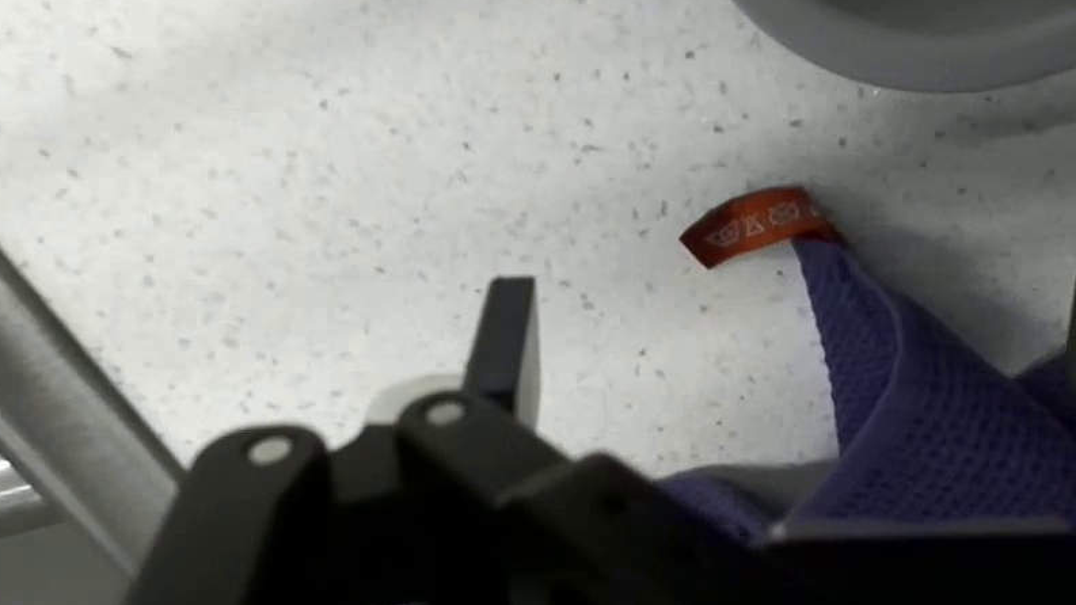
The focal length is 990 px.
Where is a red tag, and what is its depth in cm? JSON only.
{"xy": [760, 224], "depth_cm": 22.9}
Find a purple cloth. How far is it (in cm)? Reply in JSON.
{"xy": [950, 442], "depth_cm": 20.3}
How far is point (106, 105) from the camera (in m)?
0.223
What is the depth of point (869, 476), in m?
0.201
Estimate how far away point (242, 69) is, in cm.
21.7
